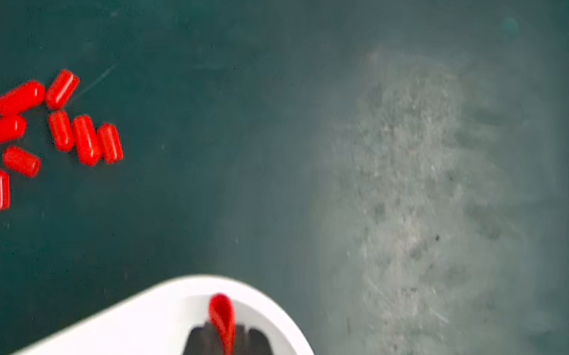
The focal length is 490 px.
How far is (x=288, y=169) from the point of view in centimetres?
28.0

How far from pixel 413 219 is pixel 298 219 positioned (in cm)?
6.6

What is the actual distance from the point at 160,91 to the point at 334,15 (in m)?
0.115

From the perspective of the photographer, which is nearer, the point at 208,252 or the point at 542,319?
the point at 208,252

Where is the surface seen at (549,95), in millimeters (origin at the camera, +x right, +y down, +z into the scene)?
(163, -51, 323)

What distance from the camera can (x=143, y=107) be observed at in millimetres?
264

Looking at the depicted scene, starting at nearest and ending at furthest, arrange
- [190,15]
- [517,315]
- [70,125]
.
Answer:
1. [70,125]
2. [190,15]
3. [517,315]

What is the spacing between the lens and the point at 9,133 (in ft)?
0.789

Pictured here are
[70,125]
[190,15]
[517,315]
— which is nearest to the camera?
[70,125]

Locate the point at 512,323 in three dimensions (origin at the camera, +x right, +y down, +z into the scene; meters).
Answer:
(0.122, 0.070, 0.301)

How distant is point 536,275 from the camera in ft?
1.011

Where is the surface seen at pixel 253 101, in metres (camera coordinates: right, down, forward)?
(-0.019, -0.042, 0.279)

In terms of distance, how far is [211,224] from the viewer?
0.267 m

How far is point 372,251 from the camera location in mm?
287

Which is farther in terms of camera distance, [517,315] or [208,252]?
[517,315]

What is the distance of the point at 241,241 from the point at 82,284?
0.083 m

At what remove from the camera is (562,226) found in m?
0.315

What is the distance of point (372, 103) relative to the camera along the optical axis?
0.970 feet

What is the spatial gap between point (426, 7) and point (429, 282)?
15.4 centimetres

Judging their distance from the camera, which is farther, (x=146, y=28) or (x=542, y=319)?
(x=542, y=319)

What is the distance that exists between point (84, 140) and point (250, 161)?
9.0cm

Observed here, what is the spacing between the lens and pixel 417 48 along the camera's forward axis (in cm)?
30.6

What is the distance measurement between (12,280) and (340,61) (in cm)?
20.8
